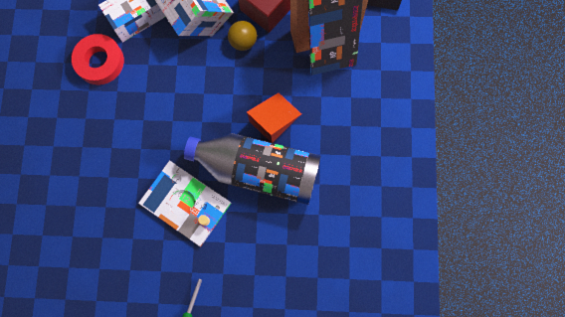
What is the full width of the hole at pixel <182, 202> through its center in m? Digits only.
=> 0.035
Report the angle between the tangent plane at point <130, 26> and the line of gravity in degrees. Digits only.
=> 1
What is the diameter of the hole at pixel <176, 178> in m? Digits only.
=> 0.013
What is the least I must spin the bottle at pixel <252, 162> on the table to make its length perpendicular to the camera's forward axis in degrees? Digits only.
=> 15
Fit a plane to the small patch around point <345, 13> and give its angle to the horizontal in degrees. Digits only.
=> 79
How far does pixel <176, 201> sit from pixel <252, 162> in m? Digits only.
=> 0.126
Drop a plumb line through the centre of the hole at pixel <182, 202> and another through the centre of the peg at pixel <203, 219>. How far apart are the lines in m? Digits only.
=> 0.039
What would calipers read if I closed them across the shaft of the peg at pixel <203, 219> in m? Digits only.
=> 0.012
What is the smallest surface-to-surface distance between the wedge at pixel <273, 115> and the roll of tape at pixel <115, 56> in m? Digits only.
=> 0.194
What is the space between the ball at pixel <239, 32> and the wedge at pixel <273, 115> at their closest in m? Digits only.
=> 0.072
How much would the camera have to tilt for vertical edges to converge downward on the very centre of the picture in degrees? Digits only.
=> 12
